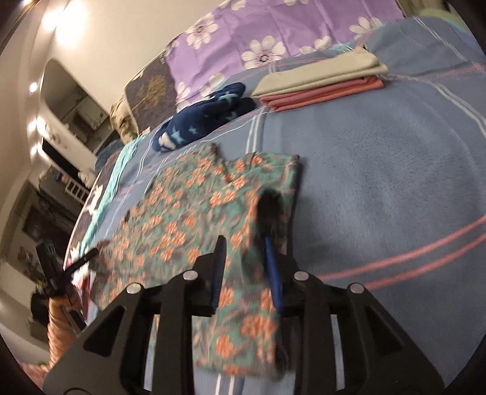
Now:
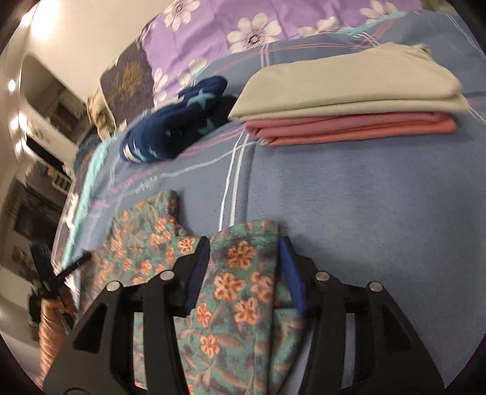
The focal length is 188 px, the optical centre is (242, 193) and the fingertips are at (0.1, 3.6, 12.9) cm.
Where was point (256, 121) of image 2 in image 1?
[268, 96]
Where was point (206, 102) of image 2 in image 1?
[231, 99]
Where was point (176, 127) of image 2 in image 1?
[211, 114]
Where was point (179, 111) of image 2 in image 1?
[213, 103]
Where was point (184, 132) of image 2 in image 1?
[216, 118]
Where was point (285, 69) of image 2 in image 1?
[283, 71]
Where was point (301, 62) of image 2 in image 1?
[297, 68]
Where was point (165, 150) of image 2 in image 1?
[204, 126]
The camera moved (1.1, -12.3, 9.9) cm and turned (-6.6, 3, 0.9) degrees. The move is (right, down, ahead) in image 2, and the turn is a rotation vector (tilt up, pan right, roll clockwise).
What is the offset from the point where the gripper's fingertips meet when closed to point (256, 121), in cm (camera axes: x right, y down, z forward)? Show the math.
Match in image 1: (268, 96)
Lens distortion: too large to triangulate
Estimated depth ≈ 15.2 cm
Right of the camera ≈ 1.2 cm
Down from the camera ≈ -6.1 cm
Offset = (right, down, depth) - fingertips = (1.2, -6.1, 15.2) - (0.1, 3.6, 12.9) = (1.1, -9.7, 2.3) cm
Between the fingers? no
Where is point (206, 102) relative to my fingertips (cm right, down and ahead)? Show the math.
Match in image 1: (231, 99)
Lens distortion: too large to triangulate
Estimated depth ≈ 30.1 cm
Right of the camera ≈ -6.4 cm
Down from the camera ≈ -16.2 cm
Offset = (right, down, depth) - fingertips = (-6.4, -16.2, 30.1) - (0.1, 3.6, 12.9) = (-6.5, -19.8, 17.2) cm
Between the fingers? no
